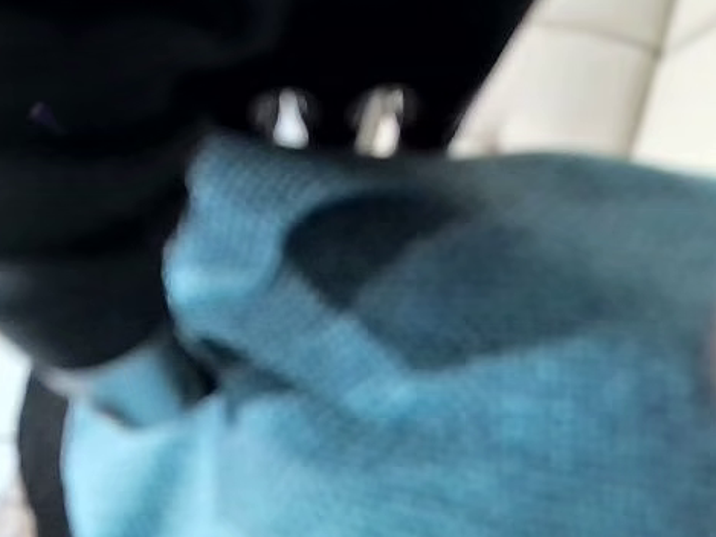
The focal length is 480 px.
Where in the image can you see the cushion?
(441, 464)

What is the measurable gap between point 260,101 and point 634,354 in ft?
0.22

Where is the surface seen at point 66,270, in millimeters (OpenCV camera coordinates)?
(-37, 0, 57)

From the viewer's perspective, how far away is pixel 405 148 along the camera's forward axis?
93mm

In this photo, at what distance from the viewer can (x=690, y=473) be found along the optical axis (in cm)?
7.2

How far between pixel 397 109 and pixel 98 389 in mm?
70

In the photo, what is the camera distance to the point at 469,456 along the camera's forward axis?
7.3cm

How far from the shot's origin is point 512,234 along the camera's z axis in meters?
0.09

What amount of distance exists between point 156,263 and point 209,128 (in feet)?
0.07

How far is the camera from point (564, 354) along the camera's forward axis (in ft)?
0.25

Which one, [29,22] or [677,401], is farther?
[677,401]

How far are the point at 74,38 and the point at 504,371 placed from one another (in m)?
0.07

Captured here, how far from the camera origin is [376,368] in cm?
7.5

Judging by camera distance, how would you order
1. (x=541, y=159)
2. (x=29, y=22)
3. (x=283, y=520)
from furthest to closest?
(x=541, y=159) > (x=283, y=520) > (x=29, y=22)

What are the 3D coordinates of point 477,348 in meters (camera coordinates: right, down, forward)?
(0.019, 0.013, 0.078)

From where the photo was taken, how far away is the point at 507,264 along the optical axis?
0.08m

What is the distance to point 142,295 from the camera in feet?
0.21

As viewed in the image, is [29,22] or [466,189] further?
[466,189]
